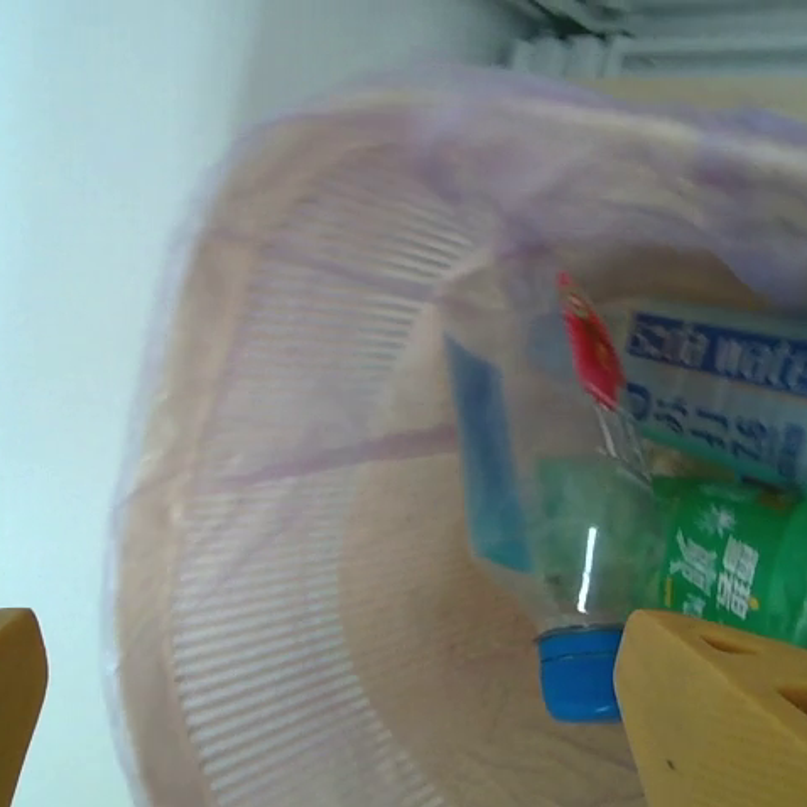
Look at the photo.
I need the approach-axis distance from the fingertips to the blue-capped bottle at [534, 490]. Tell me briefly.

13.2 cm more.

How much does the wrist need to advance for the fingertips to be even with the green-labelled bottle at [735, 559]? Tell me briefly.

I'd say 9.8 cm.

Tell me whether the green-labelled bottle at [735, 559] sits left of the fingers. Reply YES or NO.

NO

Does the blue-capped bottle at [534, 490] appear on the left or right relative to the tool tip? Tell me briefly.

I'm going with right.

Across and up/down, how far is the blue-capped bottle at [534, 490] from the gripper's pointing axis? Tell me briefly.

You'd move 7.3 cm right and 6.4 cm down.

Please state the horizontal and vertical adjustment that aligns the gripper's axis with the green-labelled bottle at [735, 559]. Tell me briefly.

Move the gripper 12.9 cm right and 6.7 cm down.

